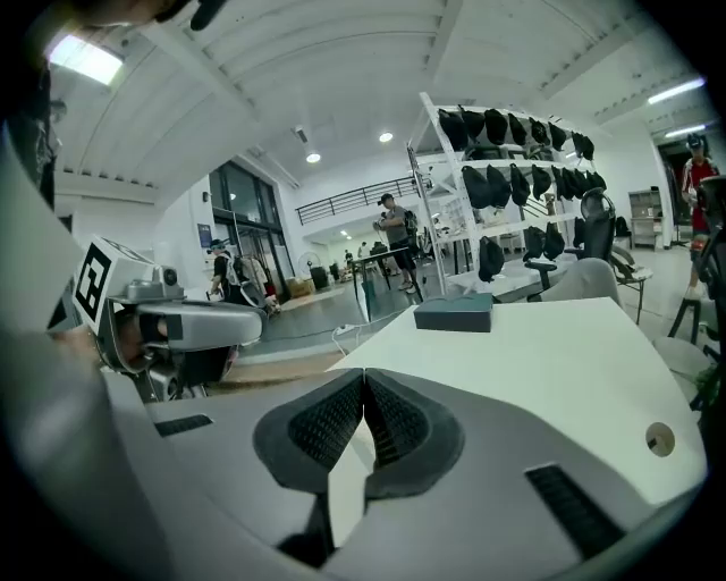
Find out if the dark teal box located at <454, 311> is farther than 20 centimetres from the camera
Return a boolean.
True
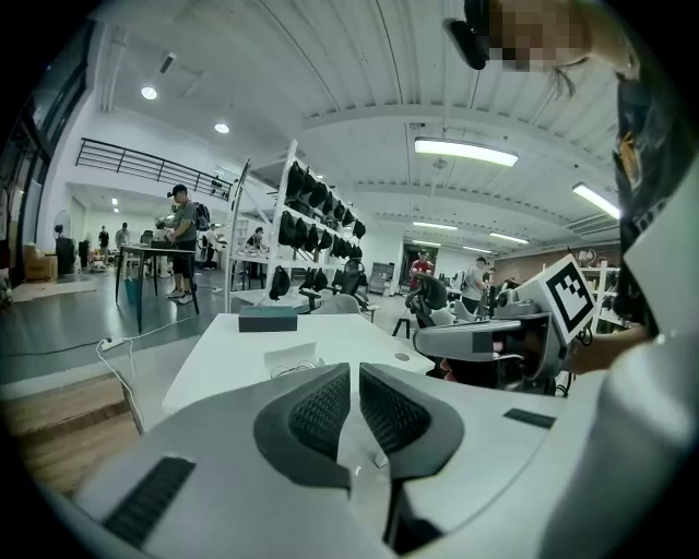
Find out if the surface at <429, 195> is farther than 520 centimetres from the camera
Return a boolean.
False
